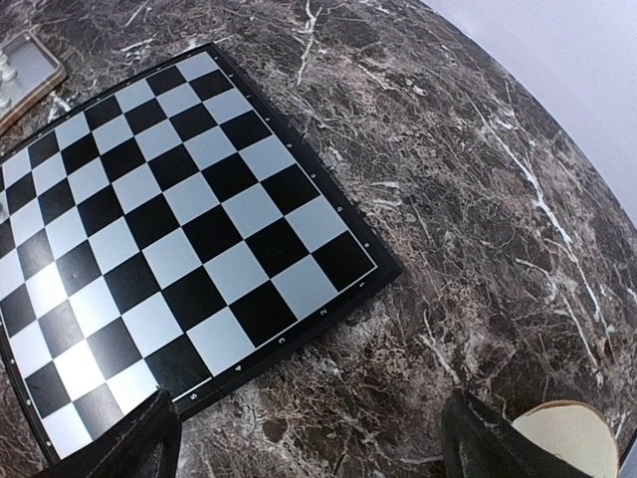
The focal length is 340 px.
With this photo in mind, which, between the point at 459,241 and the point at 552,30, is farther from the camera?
the point at 552,30

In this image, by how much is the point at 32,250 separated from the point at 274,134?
20.9 cm

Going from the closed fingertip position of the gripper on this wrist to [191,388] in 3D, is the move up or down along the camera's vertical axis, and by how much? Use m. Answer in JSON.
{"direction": "down", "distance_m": 0.038}

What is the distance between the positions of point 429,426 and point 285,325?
127 mm

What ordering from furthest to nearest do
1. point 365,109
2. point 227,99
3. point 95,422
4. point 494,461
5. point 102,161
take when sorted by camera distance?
1. point 365,109
2. point 227,99
3. point 102,161
4. point 95,422
5. point 494,461

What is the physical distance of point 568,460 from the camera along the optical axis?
0.188 metres

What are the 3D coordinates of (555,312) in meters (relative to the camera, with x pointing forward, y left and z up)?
(0.249, -0.223, -0.065)

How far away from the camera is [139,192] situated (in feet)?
0.738

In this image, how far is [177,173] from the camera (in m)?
0.234

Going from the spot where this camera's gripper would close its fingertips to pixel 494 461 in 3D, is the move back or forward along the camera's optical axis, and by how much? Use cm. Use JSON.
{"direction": "back", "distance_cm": 3.0}

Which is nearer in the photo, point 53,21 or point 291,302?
point 291,302

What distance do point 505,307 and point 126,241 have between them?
0.292 meters

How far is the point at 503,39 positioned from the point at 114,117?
487mm

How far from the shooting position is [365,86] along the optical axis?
1.021ft

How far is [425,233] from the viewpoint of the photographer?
25.9cm

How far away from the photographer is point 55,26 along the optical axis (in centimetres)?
31.6

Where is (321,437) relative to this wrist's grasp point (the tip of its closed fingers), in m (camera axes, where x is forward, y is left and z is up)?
(0.103, -0.008, -0.077)

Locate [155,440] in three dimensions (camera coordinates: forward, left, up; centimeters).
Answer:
(7.9, 4.4, -5.7)

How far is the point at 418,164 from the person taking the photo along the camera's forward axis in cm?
28.3

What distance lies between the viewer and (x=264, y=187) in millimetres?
238

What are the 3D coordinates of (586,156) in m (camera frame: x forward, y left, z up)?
(0.357, -0.386, 0.115)

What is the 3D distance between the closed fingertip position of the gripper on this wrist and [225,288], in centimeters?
12.9

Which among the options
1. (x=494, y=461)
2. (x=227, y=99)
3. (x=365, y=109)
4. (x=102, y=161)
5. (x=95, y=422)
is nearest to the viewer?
(x=494, y=461)

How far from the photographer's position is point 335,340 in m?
0.222

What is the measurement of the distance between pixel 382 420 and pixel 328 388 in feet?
0.145

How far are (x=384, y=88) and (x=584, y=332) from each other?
12.31 inches

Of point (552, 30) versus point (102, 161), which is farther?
point (552, 30)
